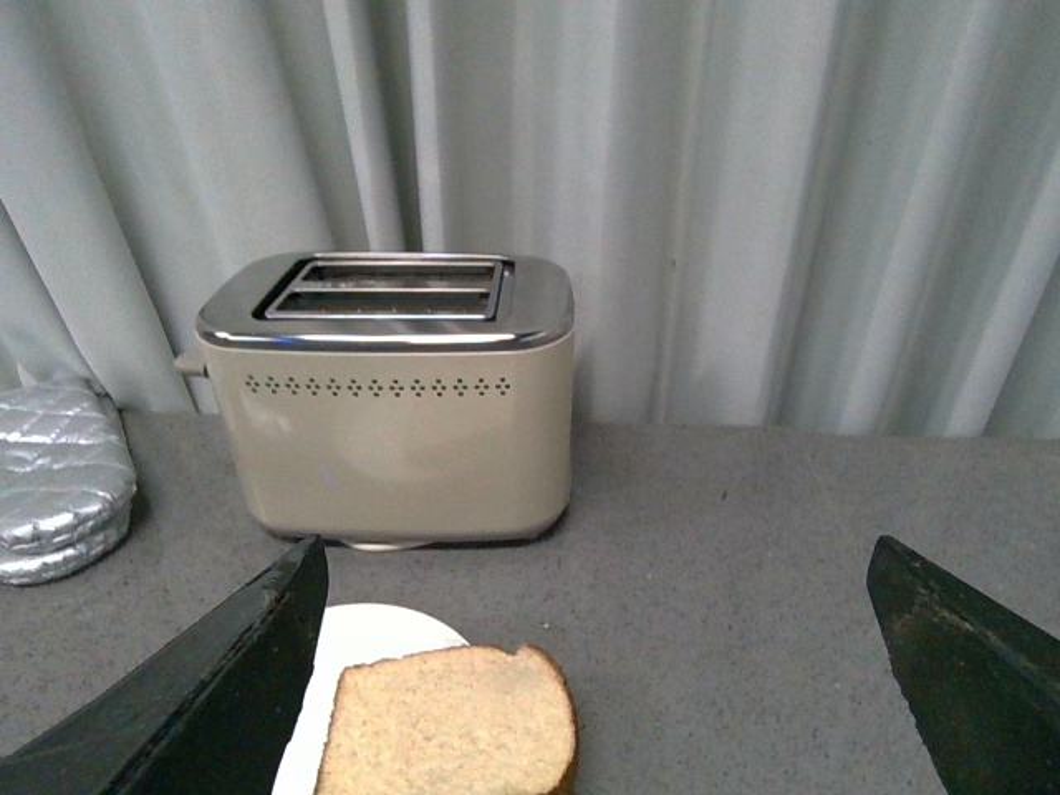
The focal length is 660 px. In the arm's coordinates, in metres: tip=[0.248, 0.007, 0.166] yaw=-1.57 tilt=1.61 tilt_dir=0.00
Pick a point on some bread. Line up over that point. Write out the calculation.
Bread: pixel (466, 719)
Going straight down, the gripper lands: below the image
Offset right in the image ≈ -0.050 m
Offset up in the image ≈ 0.152 m
Image right, in the arm's axes = (cos(yaw), sin(yaw)) = (cos(-1.57), sin(-1.57)) = (0.001, -1.000)
Image up, in the arm's axes = (-sin(yaw), cos(yaw)) = (1.000, 0.001)
Move = offset right × image right + offset up × image up = -0.050 × (0.001, -1.000) + 0.152 × (1.000, 0.001) = (0.152, 0.050) m
New position = tip + move = (0.248, 0.007) + (0.152, 0.050) = (0.400, 0.057) m
Distance to move = √(0.152² + 0.050²) = 0.160 m
Lined up already (within 0.02 m)? 0.160 ≥ 0.02, so no
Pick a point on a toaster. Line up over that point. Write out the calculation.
Toaster: pixel (391, 388)
Going straight down, the gripper lands: below the image
Offset right in the image ≈ -0.100 m
Offset up in the image ≈ 0.297 m
Image right, in the arm's axes = (cos(yaw), sin(yaw)) = (cos(-1.57), sin(-1.57)) = (0.001, -1.000)
Image up, in the arm's axes = (-sin(yaw), cos(yaw)) = (1.000, 0.001)
Move = offset right × image right + offset up × image up = -0.100 × (0.001, -1.000) + 0.297 × (1.000, 0.001) = (0.297, 0.100) m
New position = tip + move = (0.248, 0.007) + (0.297, 0.100) = (0.545, 0.107) m
Distance to move = √(0.297² + 0.100²) = 0.313 m
Lined up already (within 0.02 m)? 0.313 ≥ 0.02, so no
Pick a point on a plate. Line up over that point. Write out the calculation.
Plate: pixel (358, 633)
Going straight down, the gripper lands: below the image
Offset right in the image ≈ -0.126 m
Offset up in the image ≈ 0.225 m
Image right, in the arm's axes = (cos(yaw), sin(yaw)) = (cos(-1.57), sin(-1.57)) = (0.001, -1.000)
Image up, in the arm's axes = (-sin(yaw), cos(yaw)) = (1.000, 0.001)
Move = offset right × image right + offset up × image up = -0.126 × (0.001, -1.000) + 0.225 × (1.000, 0.001) = (0.225, 0.126) m
New position = tip + move = (0.248, 0.007) + (0.225, 0.126) = (0.473, 0.133) m
Distance to move = √(0.225² + 0.126²) = 0.258 m
Lined up already (within 0.02 m)? 0.258 ≥ 0.02, so no
